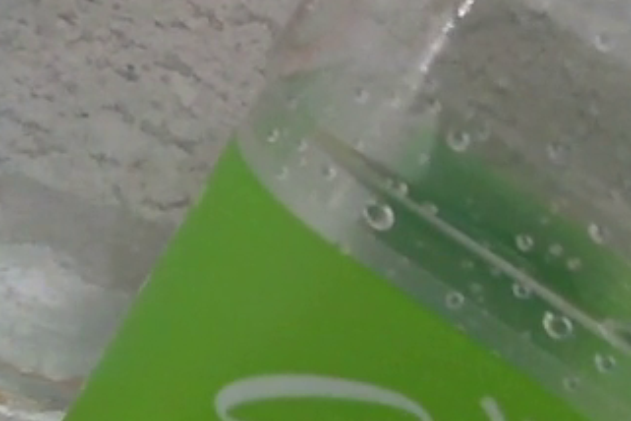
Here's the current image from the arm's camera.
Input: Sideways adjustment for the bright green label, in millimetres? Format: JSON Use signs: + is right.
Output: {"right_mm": -8}
